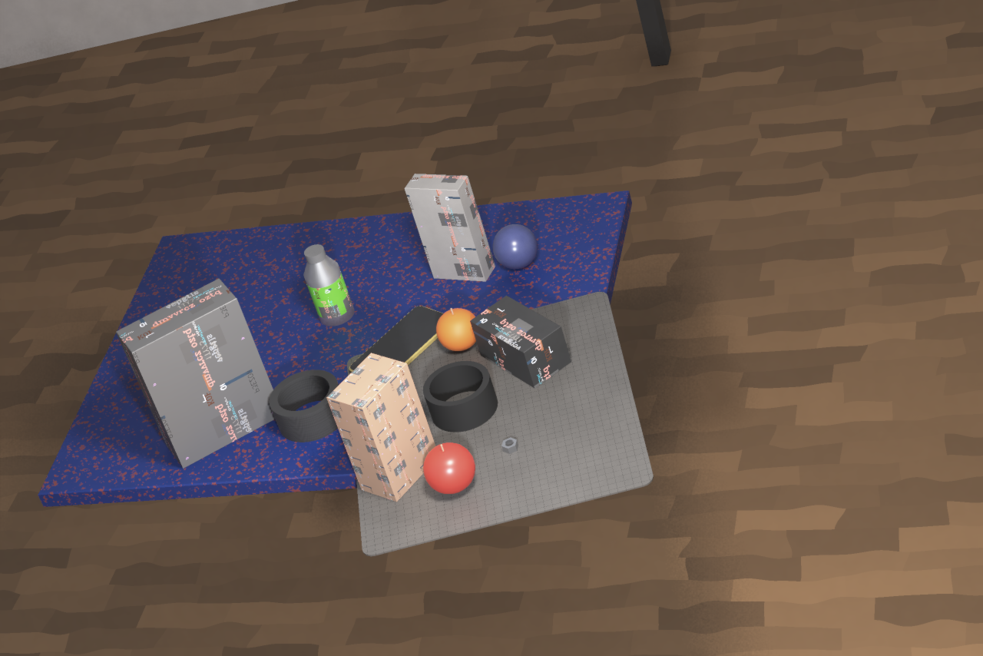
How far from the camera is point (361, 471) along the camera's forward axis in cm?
289.7

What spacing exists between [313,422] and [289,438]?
52mm

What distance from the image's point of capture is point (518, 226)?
126.67 inches

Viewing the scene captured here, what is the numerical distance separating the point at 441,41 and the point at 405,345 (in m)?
2.074

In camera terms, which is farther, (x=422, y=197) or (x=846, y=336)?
(x=846, y=336)

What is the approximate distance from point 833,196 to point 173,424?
1691mm

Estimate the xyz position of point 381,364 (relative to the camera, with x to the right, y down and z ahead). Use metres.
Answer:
(-0.145, 0.048, 2.857)

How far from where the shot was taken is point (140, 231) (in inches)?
187.59

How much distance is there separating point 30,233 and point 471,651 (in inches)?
72.71

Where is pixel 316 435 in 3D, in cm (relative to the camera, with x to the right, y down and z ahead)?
(-24.5, 15.0, 303.8)

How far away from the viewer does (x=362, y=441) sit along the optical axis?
9.338ft

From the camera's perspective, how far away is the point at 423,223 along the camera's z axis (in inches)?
126.45

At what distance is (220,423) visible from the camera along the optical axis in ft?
10.041

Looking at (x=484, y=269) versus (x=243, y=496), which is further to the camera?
(x=243, y=496)

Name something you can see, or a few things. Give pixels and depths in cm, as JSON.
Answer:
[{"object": "bottle", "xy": [327, 287], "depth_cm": 320.4}, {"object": "box", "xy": [521, 341], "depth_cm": 299.1}]

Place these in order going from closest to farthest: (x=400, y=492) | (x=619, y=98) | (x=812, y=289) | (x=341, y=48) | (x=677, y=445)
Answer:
1. (x=400, y=492)
2. (x=677, y=445)
3. (x=812, y=289)
4. (x=619, y=98)
5. (x=341, y=48)

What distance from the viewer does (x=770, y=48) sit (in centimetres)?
471.8

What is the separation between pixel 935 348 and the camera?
12.506ft
